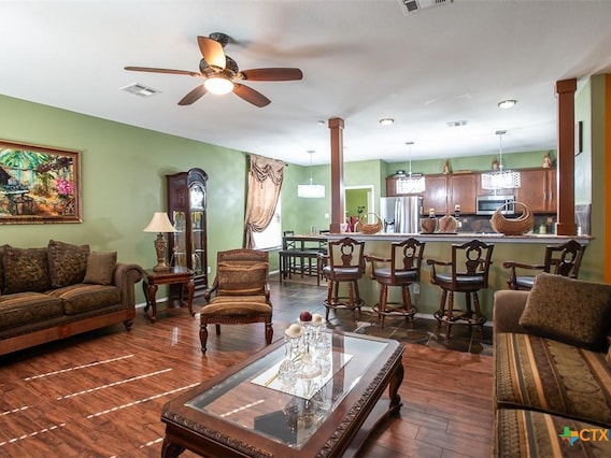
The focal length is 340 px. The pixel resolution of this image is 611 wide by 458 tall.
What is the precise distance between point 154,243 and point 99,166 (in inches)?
47.5

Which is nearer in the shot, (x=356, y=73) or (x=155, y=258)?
(x=356, y=73)

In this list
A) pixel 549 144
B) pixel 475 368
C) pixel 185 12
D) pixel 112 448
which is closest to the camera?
pixel 112 448

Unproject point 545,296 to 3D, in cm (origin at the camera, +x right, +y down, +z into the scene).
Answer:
(150, 42, 211)

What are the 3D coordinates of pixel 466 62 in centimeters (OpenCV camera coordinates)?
(139, -143, 291)

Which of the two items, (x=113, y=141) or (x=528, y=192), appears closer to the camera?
(x=113, y=141)

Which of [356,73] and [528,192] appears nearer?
[356,73]

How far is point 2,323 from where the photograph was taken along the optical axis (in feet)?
9.37

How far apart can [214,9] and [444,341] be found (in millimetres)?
3371

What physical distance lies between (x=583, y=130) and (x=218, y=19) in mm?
3642

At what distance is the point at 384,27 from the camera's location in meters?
2.37

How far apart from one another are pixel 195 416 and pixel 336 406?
604 millimetres

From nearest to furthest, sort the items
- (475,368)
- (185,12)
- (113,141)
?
(185,12)
(475,368)
(113,141)

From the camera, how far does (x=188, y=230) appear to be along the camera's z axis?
5121mm

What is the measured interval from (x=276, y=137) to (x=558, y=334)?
14.9 ft

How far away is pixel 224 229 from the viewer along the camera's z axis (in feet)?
20.3

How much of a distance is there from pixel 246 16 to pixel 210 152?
12.8 feet

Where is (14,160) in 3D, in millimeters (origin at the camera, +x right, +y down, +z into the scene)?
(-3114, -731, 3649)

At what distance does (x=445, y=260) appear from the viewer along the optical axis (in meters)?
3.92

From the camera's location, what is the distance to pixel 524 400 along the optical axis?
149 centimetres

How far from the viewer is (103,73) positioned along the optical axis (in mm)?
3062

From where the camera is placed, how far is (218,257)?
3791 mm

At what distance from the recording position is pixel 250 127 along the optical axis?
489 cm
